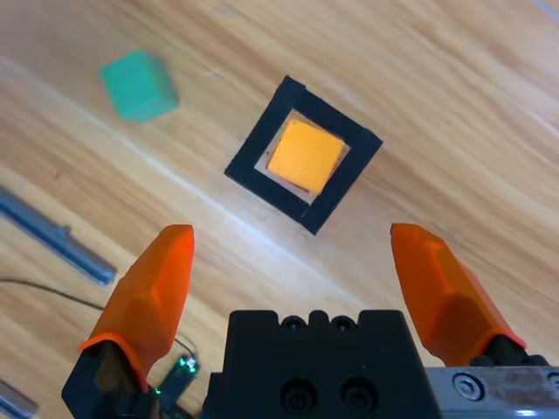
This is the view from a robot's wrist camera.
Camera distance of the spot at [269, 180]? Answer in a sentence.
That's 31.3 centimetres.

What depth does the camera see the spot at [243, 69] at? Tell me briefly.
Close to 30.1 centimetres.

How much more depth does the spot at [447, 145] have than the spot at [136, 355]? Tell me briefly.
20.1 centimetres behind.

How far is the spot at [243, 69] from the spot at [514, 267]? Answer in a sentence.
I get 29.9 centimetres.

What's the length of the vector from the spot at [447, 145] to the spot at [52, 175]? Answer in a sentence.
The distance is about 37.1 centimetres.

